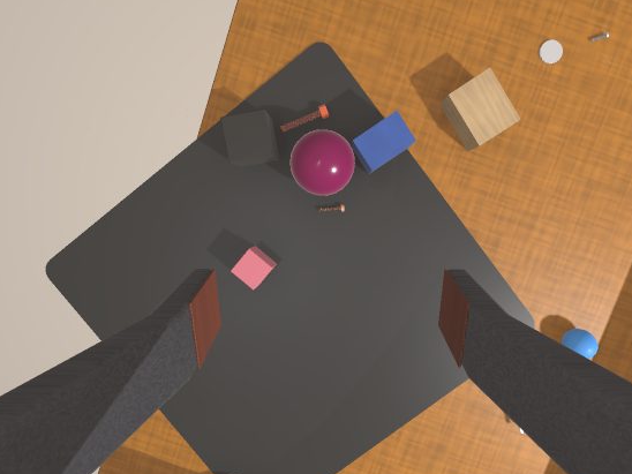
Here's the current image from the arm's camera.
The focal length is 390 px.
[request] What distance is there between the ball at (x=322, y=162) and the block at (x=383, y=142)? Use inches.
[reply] 2.6 inches.
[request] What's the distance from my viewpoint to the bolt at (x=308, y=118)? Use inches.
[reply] 16.6 inches.
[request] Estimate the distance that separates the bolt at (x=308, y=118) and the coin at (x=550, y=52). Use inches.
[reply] 10.7 inches.
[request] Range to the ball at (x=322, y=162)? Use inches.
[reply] 14.5 inches.
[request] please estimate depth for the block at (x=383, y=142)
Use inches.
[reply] 15.1 inches.
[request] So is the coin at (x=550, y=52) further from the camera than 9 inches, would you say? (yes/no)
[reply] Yes.
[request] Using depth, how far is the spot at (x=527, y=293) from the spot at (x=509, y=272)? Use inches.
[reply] 1.3 inches.
